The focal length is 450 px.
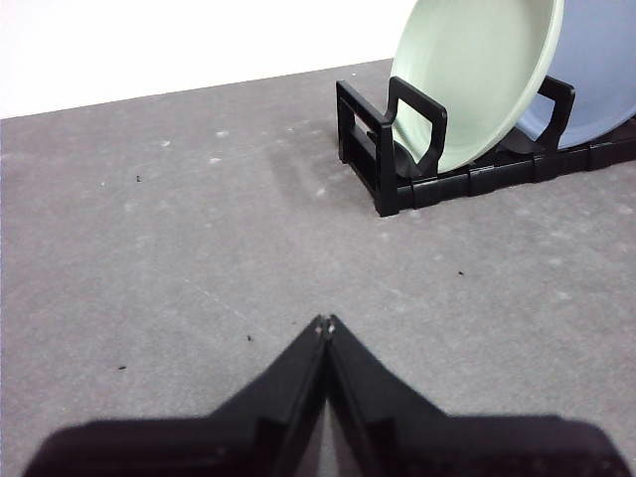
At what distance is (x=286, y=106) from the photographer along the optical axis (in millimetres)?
593

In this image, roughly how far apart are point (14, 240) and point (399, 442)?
0.41 meters

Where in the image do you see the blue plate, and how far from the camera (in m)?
[601, 70], 0.393 m

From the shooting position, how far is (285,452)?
7.3 centimetres

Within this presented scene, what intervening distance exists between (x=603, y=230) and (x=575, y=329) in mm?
112

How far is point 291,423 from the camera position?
0.08 metres

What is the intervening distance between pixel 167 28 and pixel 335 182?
15.61 inches

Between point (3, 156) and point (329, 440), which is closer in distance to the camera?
point (329, 440)

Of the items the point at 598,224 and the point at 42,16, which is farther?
the point at 42,16

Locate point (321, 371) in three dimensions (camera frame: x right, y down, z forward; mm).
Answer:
(-1, 33, 112)

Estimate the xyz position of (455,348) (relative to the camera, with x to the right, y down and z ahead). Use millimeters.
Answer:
(73, 61, 254)

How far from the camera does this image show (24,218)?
1.317 feet

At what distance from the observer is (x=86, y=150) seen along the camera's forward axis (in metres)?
0.52

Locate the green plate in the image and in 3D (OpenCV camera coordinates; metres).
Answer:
(477, 80), at (0.127, -0.133, 0.380)

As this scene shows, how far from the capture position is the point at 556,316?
268 millimetres

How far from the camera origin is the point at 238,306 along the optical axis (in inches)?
11.51

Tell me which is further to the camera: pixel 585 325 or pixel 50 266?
pixel 50 266

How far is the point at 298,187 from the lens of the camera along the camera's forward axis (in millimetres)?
417

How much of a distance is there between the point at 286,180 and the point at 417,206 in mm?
130
